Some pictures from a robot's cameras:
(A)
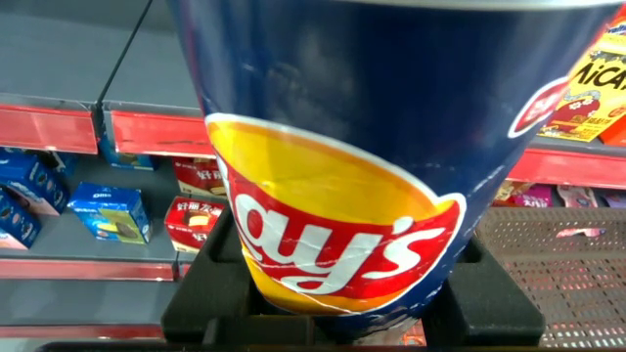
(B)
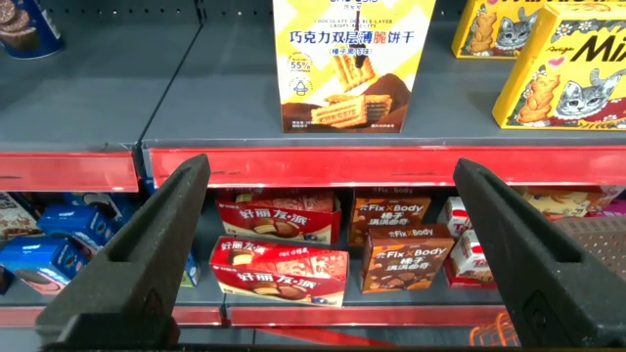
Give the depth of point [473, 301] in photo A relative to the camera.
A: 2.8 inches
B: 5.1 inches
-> A
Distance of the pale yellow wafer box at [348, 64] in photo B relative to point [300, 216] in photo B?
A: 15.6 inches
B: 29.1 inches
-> A
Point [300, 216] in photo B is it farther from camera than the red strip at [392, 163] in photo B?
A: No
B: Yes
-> B
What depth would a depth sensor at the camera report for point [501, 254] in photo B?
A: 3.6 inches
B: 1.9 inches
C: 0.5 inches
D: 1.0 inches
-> A
